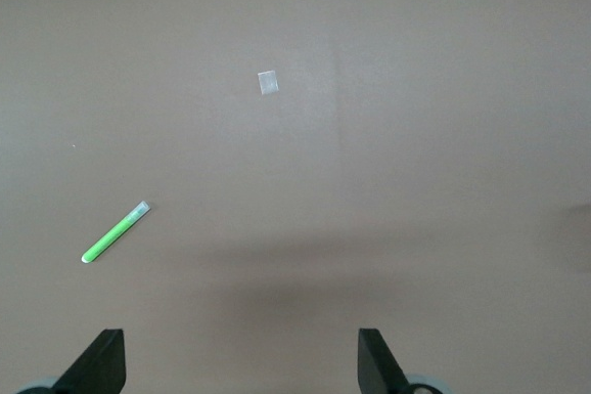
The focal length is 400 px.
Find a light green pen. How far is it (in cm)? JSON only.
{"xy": [139, 211], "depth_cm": 58.3}
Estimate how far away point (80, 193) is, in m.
0.59
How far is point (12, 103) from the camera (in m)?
0.59
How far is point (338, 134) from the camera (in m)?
0.55
